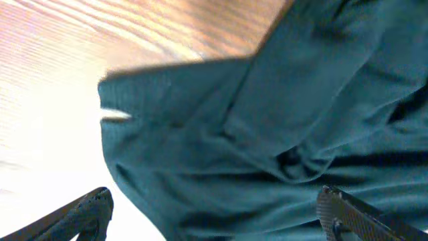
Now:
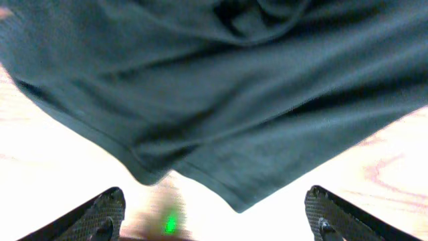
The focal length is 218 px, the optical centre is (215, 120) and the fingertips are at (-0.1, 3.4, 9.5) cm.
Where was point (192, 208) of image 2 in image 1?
out of view
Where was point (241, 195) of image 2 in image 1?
out of view
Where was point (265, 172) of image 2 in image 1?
out of view
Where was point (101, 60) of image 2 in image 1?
[184, 165]
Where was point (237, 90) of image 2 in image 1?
[276, 205]
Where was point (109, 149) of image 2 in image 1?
[157, 224]
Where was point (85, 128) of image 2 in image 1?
[143, 204]
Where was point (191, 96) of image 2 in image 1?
[241, 200]
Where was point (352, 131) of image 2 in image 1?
out of view
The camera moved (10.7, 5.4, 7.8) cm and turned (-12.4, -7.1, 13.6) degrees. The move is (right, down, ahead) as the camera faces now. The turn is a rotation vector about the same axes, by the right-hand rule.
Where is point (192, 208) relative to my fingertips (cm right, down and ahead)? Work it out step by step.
Same point in image 1: out of view, so can't triangulate
Depth ≈ 27.9 cm
Right of the camera = (x - centre x) * depth / focal length = (192 - 215) * 27.9 / 218 = -2.9 cm
Down from the camera = (y - centre y) * depth / focal length = (208 - 120) * 27.9 / 218 = 11.3 cm
Offset = (right, down, depth) - fingertips = (-2.9, 11.3, 27.9) - (-0.1, 3.4, 9.5) = (-2.8, 7.9, 18.4) cm
Between the fingers? no
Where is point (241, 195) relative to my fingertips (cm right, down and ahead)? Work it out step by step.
Same point in image 1: out of view, so can't triangulate
Depth ≈ 26.2 cm
Right of the camera = (x - centre x) * depth / focal length = (241 - 215) * 26.2 / 218 = 3.1 cm
Down from the camera = (y - centre y) * depth / focal length = (195 - 120) * 26.2 / 218 = 9.0 cm
Offset = (right, down, depth) - fingertips = (3.1, 9.0, 26.2) - (-0.1, 3.4, 9.5) = (3.2, 5.6, 16.7) cm
Between the fingers? no
